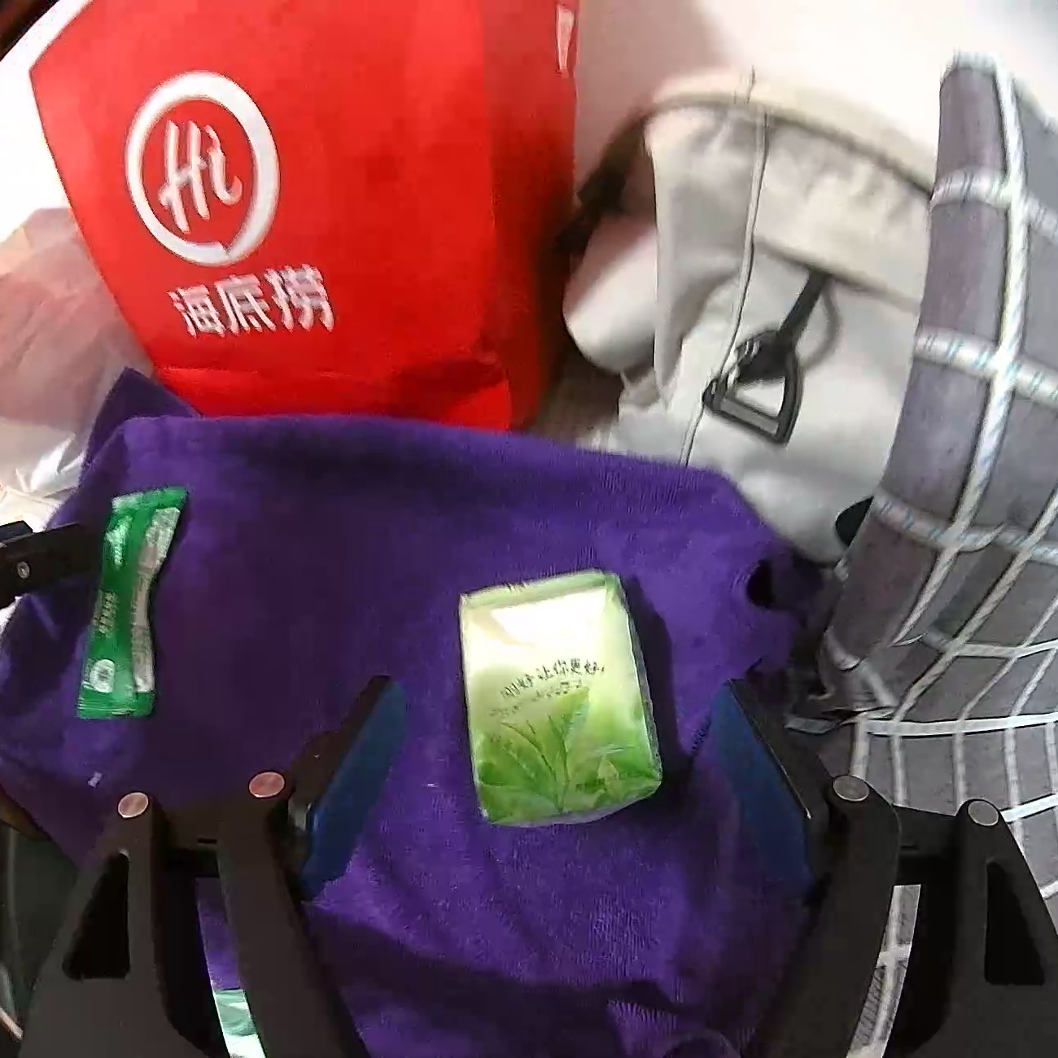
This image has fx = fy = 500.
Q1. Measured against the grey checked cushion at pixel (976, 644), does the purple towel at pixel (329, 545) sit left or right in the frame?
1. left 2. right
A1. 1.

Q2. Should the grey checked cushion at pixel (976, 644) go down or up in the frame in order to reach the red bag at pixel (320, 200)?
1. down 2. up
A2. 2.

Q3. Quick one: the light green tissue pack at pixel (559, 706) narrower than 5 in?
1. Yes 2. No
A3. 1.

Q4. To get to the green sachet at pixel (139, 523), which way along the depth axis does the grey checked cushion at pixel (976, 644) move, closer to the camera or farther from it?
1. farther 2. closer
A4. 1.

Q5. Looking through the camera, how would the red bag at pixel (320, 200) have to move, left/right, up/down and forward/back, to end up at the light green tissue pack at pixel (559, 706)?
1. right: 3.1 in, then up: 6.3 in, then forward: 1.0 in 2. left: 3.1 in, then up: 6.3 in, then forward: 1.0 in 3. right: 3.1 in, then down: 6.3 in, then forward: 1.0 in 4. left: 3.1 in, then down: 6.3 in, then forward: 1.0 in
A5. 3.

Q6. For the green sachet at pixel (139, 523) to reach the location of the purple towel at pixel (329, 545), what distances along the camera's left/right, up/down and forward/back are needed?
1. left: 4.8 in, then down: 0.5 in, then forward: 0.2 in 2. right: 4.8 in, then down: 0.5 in, then forward: 0.2 in
A6. 2.

